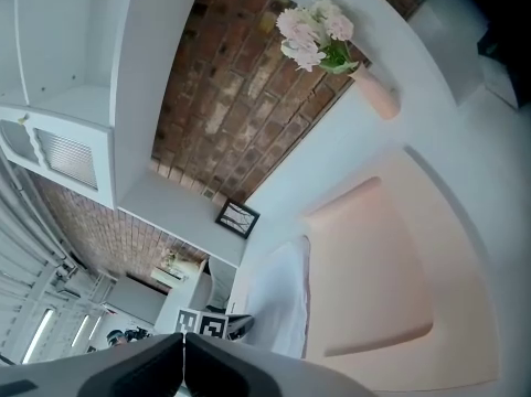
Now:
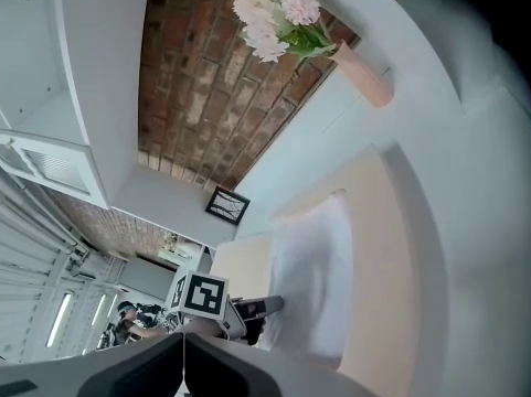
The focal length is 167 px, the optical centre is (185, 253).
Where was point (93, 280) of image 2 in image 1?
[77, 299]
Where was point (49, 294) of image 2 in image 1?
[30, 308]
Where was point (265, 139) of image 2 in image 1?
[279, 153]
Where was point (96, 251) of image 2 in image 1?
[84, 269]
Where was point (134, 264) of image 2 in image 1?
[123, 284]
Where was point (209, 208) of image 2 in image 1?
[219, 220]
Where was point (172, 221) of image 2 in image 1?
[181, 227]
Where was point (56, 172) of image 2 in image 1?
[65, 161]
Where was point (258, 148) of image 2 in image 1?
[272, 162]
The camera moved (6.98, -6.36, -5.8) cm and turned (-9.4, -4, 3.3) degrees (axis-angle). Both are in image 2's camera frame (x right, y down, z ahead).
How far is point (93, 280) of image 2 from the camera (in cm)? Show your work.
Match in image 1: (77, 299)
Lens distortion: too large to triangulate
Estimated depth: about 396.5 cm
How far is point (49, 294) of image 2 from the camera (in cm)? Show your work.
Match in image 1: (30, 308)
Lens distortion: too large to triangulate
Estimated depth: about 266.9 cm
